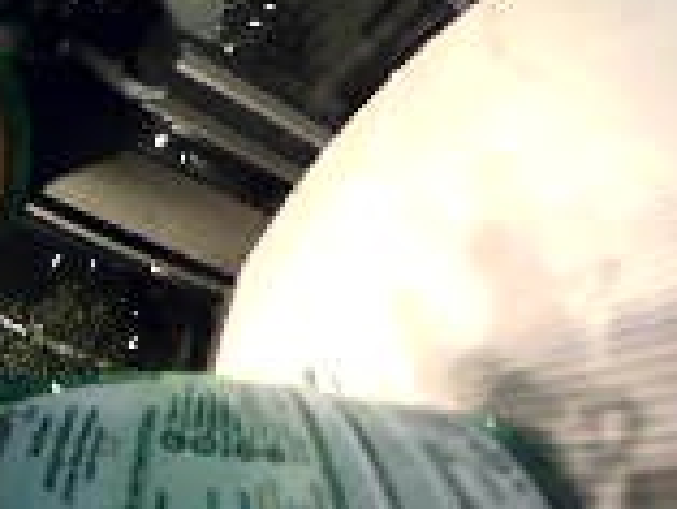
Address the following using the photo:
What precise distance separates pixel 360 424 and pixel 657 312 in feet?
0.331

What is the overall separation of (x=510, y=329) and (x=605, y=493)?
76 millimetres

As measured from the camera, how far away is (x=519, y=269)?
13.9cm

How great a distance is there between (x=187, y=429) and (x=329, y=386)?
17.9 centimetres

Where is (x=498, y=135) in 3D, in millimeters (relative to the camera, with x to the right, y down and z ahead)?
(90, -73, 188)

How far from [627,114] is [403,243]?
154 mm

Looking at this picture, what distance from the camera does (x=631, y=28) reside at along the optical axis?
0.125 m

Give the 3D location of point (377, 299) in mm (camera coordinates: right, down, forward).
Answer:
(25, 29, 229)

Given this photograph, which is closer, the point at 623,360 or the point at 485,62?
the point at 623,360

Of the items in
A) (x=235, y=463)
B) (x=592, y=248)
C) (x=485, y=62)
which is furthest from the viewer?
(x=485, y=62)

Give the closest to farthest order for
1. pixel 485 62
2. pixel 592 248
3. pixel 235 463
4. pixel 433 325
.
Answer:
pixel 235 463 → pixel 592 248 → pixel 433 325 → pixel 485 62

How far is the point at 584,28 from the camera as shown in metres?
0.158

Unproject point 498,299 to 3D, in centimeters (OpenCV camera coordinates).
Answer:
(6.9, 1.9, 14.3)

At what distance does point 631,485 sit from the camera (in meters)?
0.063

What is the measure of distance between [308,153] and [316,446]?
6.633ft

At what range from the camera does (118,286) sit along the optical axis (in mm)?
2250

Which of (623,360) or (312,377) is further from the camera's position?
(312,377)

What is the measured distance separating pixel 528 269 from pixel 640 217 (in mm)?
53

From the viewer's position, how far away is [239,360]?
535mm

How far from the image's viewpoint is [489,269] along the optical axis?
6.06 inches

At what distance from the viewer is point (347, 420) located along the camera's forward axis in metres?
0.089

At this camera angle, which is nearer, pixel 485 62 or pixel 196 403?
pixel 196 403

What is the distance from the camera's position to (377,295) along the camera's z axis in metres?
0.231
